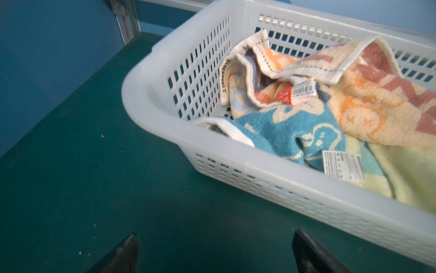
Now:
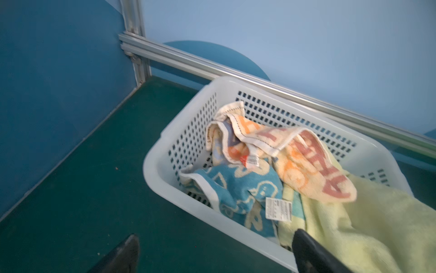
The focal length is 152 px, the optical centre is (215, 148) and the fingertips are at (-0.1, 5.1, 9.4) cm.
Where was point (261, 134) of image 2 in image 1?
[304, 60]
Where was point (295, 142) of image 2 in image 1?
[359, 66]
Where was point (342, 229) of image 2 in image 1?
out of view
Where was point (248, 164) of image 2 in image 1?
[295, 99]
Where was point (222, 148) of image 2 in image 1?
[247, 90]
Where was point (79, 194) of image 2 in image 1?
[51, 173]
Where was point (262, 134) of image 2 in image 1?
[306, 60]
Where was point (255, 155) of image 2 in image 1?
[308, 80]
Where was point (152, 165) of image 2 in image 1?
[139, 89]
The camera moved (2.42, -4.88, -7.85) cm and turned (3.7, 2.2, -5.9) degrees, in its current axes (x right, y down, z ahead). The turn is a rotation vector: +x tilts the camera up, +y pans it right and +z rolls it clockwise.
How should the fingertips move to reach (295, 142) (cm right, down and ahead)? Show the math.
Same point in image 1: (359, 66)
Lens distortion: small
With the camera's turn undone = (359, 66) rotated by (-3.7, -2.2, 5.9) degrees = (351, 95)
Disparity in x = 351 - 295 = 56 px
Pixels from centre = 351 - 215 = 136 px
Depth = (focal length * move right - pixels from centre * move ahead) / disparity = (152 * 2.42 - 136 * (-7.85)) / 56 = (367.84 - (-1067.6)) / 56 = 1435.44 / 56 = 25.6 cm
Right of the camera ~ 13.6 cm
Down from the camera ~ -0.9 cm
From the fingertips = (right, down, depth) - fingertips = (13.6, -0.9, 25.6) - (-0.1, 5.1, 9.4) = (13.7, -6.0, 16.2) cm
Between the fingers? no
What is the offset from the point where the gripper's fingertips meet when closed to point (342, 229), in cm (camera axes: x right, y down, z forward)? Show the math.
Same point in image 1: out of view, so can't triangulate
Depth ~ 21.1 cm
Right of the camera ~ 17.7 cm
Down from the camera ~ 10.3 cm
From the fingertips = (right, down, depth) - fingertips = (17.7, 10.3, 21.1) - (-0.1, 5.1, 9.4) = (17.8, 5.2, 11.7) cm
Between the fingers? no
